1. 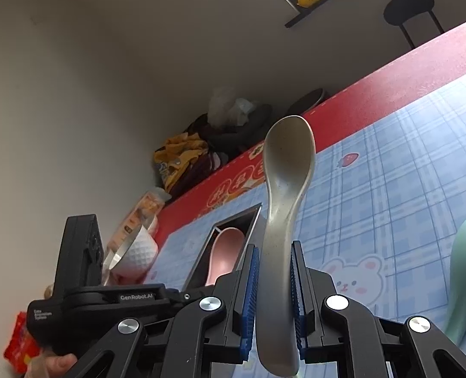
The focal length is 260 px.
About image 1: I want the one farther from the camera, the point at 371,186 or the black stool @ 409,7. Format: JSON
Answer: {"value": "black stool @ 409,7"}
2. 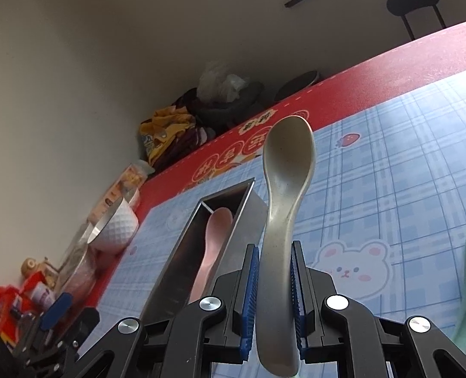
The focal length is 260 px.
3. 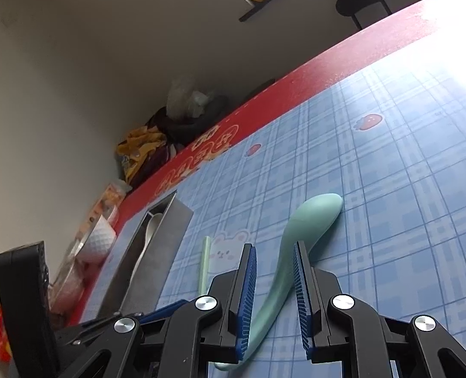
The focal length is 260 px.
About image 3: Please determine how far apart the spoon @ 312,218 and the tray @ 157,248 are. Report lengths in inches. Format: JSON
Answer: {"value_in": 8.2}
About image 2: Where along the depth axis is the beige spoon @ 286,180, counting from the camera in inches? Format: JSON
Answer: {"value_in": 5.6}
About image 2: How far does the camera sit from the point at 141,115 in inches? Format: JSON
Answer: {"value_in": 47.4}
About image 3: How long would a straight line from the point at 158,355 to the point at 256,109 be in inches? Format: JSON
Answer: {"value_in": 19.3}
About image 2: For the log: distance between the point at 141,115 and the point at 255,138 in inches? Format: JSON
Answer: {"value_in": 35.5}
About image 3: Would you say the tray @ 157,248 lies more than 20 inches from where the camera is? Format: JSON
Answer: {"value": false}
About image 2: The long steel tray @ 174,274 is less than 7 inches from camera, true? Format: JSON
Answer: {"value": false}
